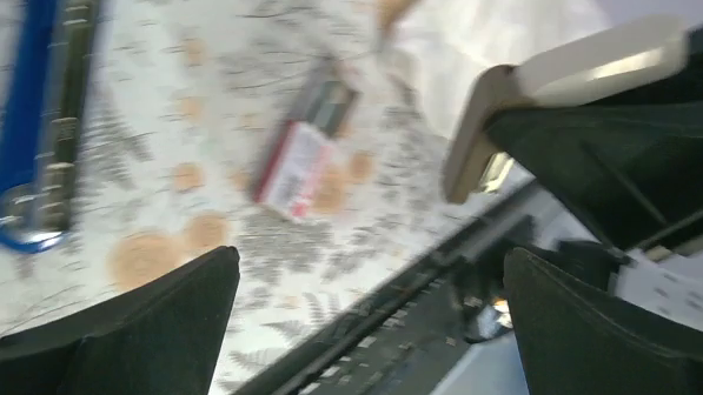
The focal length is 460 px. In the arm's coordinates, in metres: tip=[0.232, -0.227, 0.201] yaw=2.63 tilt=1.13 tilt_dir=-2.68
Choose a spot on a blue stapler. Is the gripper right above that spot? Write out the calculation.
Blue stapler: at (45, 101)
Going straight down, the gripper lands at: (135, 224)
Error right in the picture ≈ -0.046 m
Error up in the picture ≈ 0.062 m
Picture right, in the arm's axes = (cos(yaw), sin(yaw)) = (cos(2.63), sin(2.63)) = (-0.872, 0.490)
Picture up, in the arm's axes = (-sin(yaw), cos(yaw)) = (-0.490, -0.872)
Move = error right × picture right + error up × picture up = -0.046 × (-0.872, 0.490) + 0.062 × (-0.490, -0.872) = (0.010, -0.077) m
Target = tip + move = (0.232, -0.227) + (0.010, -0.077) = (0.242, -0.304) m
Distance to move = √(0.010² + (-0.077)²) = 0.078 m
Lined up (within 0.02 m)? 0.078 ≥ 0.02, so no
